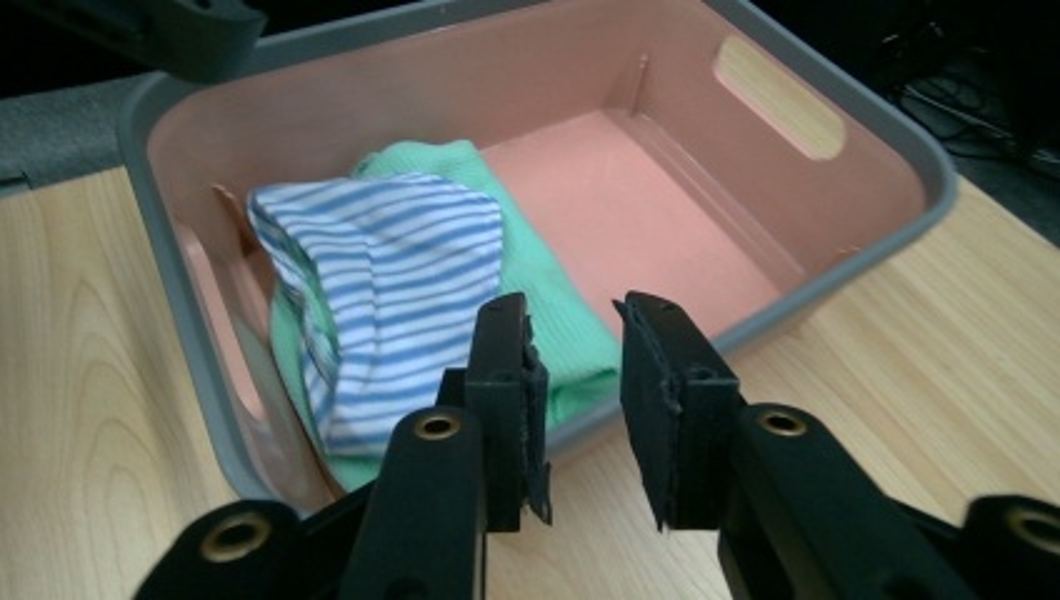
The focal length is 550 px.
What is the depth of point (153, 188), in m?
0.18
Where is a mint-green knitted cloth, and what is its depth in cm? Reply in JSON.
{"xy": [578, 348], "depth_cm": 21.3}
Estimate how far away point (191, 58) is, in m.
0.12
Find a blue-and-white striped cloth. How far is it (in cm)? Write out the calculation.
Position in the image: (383, 243)
Edges: (302, 327), (498, 265)
Size in the image = sqrt((498 - 302)**2 + (327 - 265)**2) = 206 px
True size ~ 8.4 cm
Depth = focal length * true size / size in the image = 550 * 8.4 / 206 = 22.4 cm
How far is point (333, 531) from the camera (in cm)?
6.4
